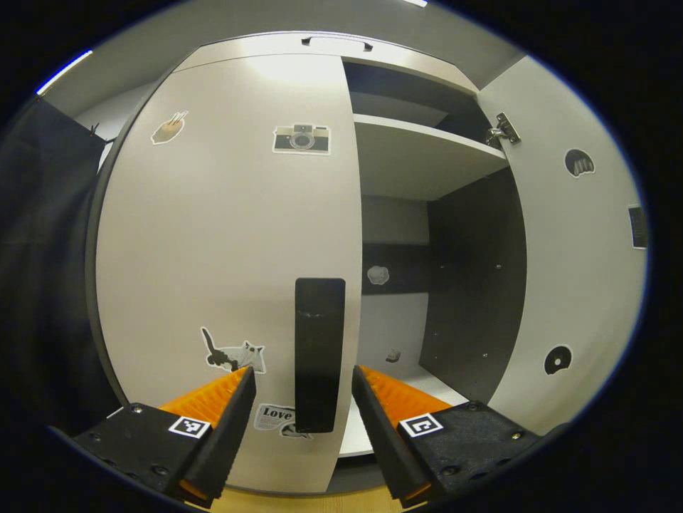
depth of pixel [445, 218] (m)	0.456
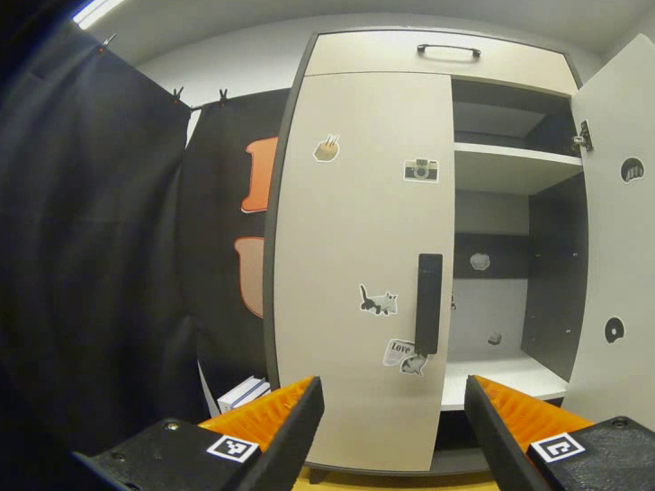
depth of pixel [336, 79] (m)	0.452
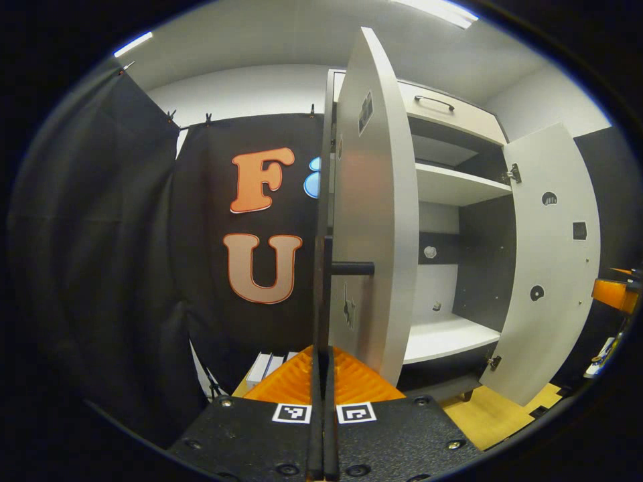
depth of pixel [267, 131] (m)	0.636
